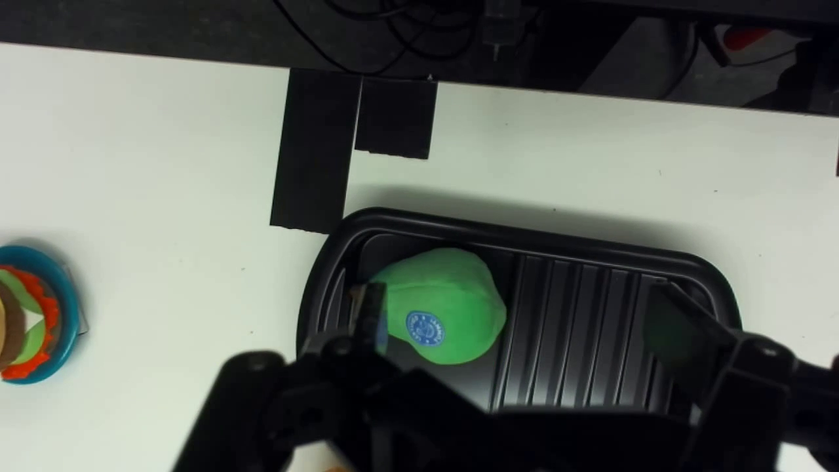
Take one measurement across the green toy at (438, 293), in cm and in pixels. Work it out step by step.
Physical size ≈ 6.7 cm
Edge pixels: (424, 252), (462, 363)
Size in the image = √((462 - 424)² + (363 - 252)²) = 117 px
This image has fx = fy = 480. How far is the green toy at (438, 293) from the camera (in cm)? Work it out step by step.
Depth = focal length · physical size / size in the image = 480 · 6.7 / 117 = 27.5 cm
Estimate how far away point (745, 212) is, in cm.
29.0
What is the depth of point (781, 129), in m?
0.286
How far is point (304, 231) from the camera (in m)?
0.326
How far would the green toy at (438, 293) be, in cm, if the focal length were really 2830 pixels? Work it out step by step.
Depth = focal length · physical size / size in the image = 2830 · 6.7 / 117 = 162.1 cm
